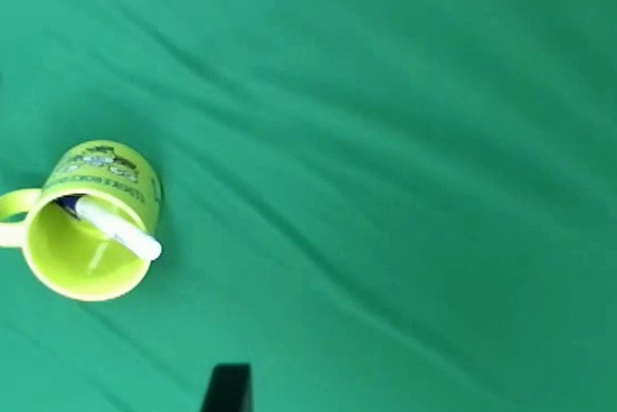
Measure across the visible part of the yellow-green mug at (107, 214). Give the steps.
Real size: about 11.3 cm
Endpoints: (29, 267), (159, 180)
Size in the image = sqrt((159 - 29)^2 + (267 - 180)^2) = 156 px
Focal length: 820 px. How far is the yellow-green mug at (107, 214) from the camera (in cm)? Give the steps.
Depth = focal length * real size / size in the image = 820 * 11.3 / 156 = 59.4 cm
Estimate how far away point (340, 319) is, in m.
0.717
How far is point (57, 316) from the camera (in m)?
0.694
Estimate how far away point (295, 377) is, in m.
0.748
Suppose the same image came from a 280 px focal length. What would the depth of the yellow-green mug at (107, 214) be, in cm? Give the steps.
Depth = focal length * real size / size in the image = 280 * 11.3 / 156 = 20.3 cm
